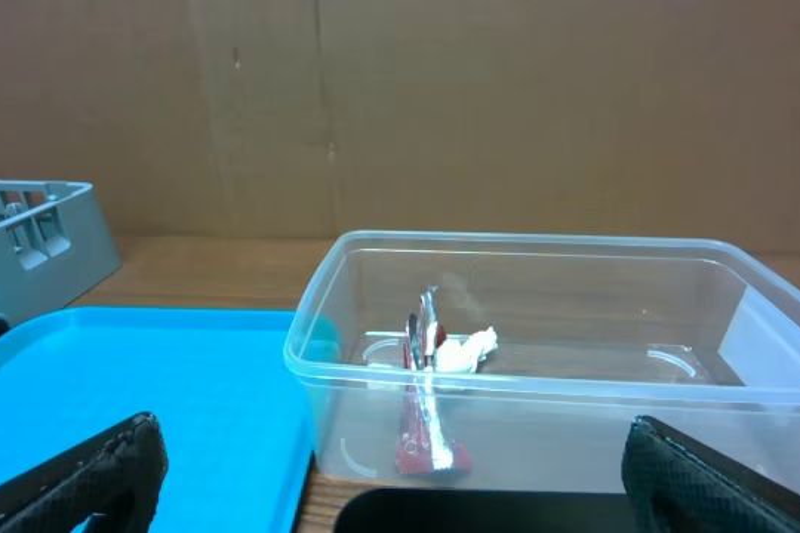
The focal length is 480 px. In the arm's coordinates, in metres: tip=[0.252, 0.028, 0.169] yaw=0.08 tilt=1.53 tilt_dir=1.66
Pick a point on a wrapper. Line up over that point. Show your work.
Wrapper: pixel (425, 401)
Where the gripper would land: below the picture
Error right in the picture ≈ 0.015 m
Error up in the picture ≈ 0.123 m
Picture right, in the arm's axes = (cos(yaw), sin(yaw)) = (cos(0.08), sin(0.08)) = (0.997, 0.080)
Picture up, in the arm's axes = (-sin(yaw), cos(yaw)) = (-0.080, 0.997)
Move = error right × picture right + error up × picture up = 0.015 × (0.997, 0.080) + 0.123 × (-0.080, 0.997) = (0.005, 0.124) m
Target = tip + move = (0.252, 0.028) + (0.005, 0.124) = (0.257, 0.152) m
Distance to move = √(0.005² + 0.124²) = 0.124 m
Lined up before moving (within 0.02 m)? 0.124 ≥ 0.02, so no
